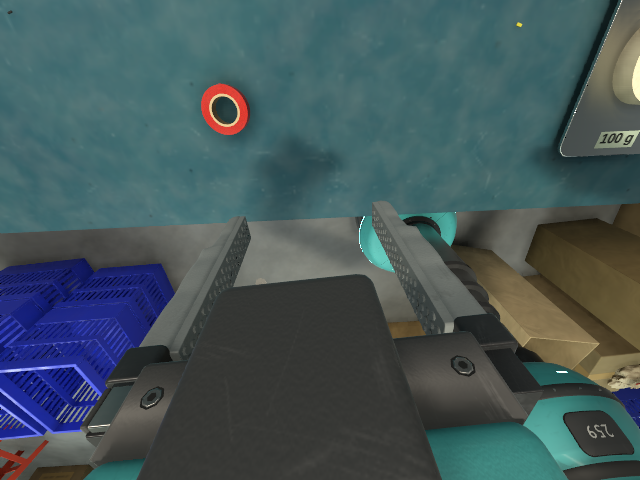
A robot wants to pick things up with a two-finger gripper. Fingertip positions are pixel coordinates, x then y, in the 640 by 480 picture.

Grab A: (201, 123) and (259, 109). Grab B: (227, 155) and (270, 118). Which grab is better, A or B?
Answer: A

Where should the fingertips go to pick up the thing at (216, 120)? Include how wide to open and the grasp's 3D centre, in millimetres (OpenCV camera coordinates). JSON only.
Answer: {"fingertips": [[216, 75], [238, 140]], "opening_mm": 84, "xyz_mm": [-131, -185, 364]}

